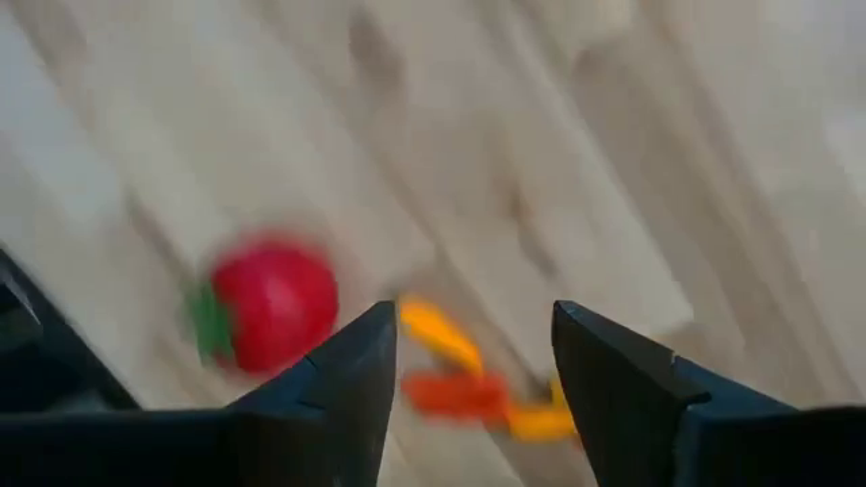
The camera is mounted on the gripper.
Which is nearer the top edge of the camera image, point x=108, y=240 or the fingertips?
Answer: Point x=108, y=240
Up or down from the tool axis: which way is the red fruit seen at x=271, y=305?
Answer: Down
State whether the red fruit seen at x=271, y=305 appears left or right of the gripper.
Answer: Left
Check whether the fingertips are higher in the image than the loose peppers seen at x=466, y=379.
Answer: Yes
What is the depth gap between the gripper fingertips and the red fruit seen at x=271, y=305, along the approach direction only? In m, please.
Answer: 0.067 meters
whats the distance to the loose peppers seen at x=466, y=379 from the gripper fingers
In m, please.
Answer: 0.142 meters
